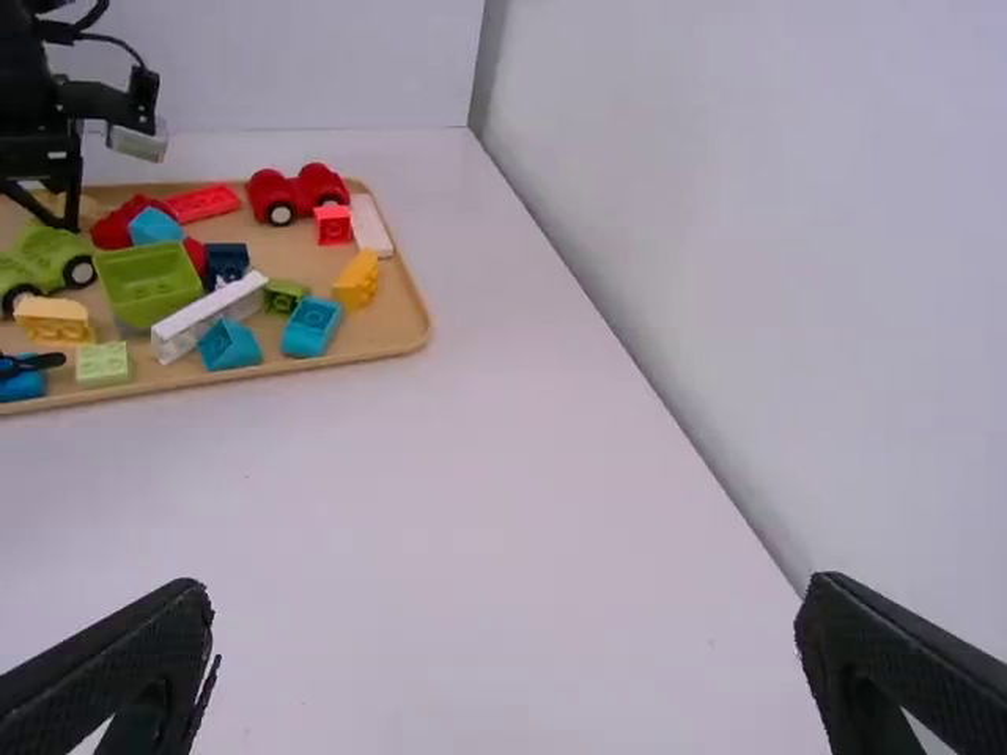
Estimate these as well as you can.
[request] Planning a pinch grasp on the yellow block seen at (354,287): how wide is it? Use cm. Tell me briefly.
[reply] Somewhere near 3.2 centimetres.
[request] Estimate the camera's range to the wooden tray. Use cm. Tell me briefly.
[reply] Estimated at 54.9 centimetres.
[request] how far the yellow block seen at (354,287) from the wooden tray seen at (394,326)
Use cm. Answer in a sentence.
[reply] I'd say 4.8 centimetres.
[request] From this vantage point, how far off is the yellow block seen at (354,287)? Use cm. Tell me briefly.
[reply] About 53.0 centimetres.
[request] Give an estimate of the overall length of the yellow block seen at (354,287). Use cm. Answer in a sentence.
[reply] That's around 5.2 centimetres.
